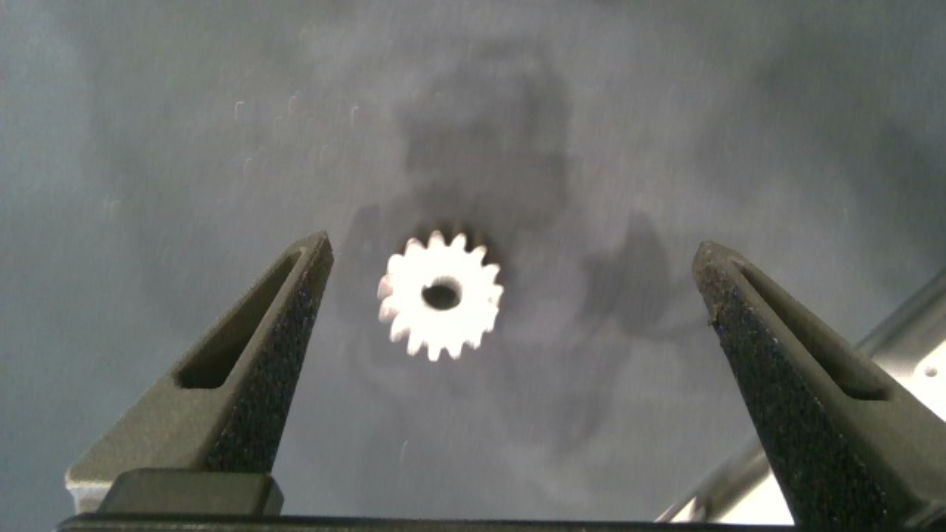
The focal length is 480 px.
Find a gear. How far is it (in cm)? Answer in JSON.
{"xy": [438, 288], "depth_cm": 16.5}
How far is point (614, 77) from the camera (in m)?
0.17
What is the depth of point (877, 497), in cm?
6.6
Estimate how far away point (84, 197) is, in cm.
17.0
